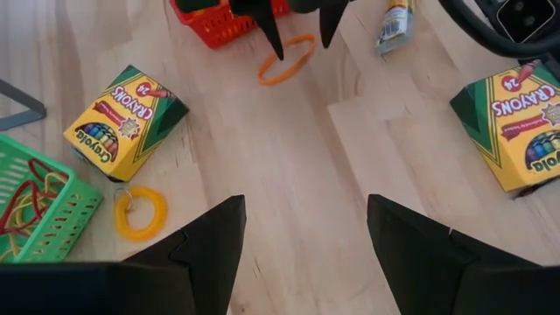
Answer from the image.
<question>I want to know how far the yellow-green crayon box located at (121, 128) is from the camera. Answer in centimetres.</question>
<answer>26.9</answer>
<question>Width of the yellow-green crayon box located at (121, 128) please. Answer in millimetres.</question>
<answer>97</answer>
